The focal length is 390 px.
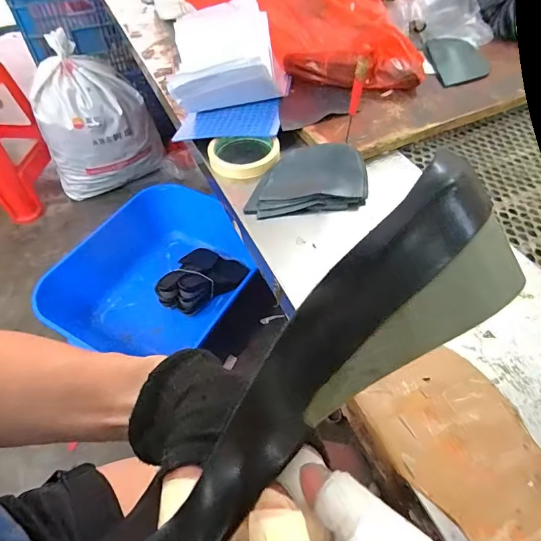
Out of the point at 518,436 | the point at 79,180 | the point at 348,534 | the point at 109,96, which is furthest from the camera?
the point at 79,180

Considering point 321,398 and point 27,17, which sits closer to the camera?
point 321,398

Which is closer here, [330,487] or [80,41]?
[330,487]

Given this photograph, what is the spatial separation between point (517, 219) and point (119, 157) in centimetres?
133.8

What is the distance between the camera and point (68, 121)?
130.7cm

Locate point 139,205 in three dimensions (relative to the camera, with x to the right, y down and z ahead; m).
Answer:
(-0.447, -0.223, 1.325)

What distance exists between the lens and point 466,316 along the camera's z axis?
0.381 ft

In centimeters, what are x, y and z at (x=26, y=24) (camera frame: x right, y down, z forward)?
(-85.9, -86.6, 136.6)

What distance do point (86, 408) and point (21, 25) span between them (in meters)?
1.657

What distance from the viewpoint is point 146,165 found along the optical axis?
1583 millimetres

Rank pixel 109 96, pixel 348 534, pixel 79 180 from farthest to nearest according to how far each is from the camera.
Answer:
pixel 79 180 → pixel 109 96 → pixel 348 534

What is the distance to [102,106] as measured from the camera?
1305 millimetres

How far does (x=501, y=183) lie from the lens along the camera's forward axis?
0.504m

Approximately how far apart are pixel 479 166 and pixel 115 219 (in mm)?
1134

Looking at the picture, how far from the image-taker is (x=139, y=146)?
4.734 ft

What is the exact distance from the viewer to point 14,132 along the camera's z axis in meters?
1.637

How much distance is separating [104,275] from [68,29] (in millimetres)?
912

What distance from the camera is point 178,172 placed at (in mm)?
1632

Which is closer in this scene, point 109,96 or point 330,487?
point 330,487

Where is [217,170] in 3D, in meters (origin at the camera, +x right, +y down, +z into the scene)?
(-0.069, -0.131, 0.507)

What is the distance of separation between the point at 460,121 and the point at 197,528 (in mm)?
582

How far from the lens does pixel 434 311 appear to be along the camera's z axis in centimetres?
11.7

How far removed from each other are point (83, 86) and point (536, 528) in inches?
59.08
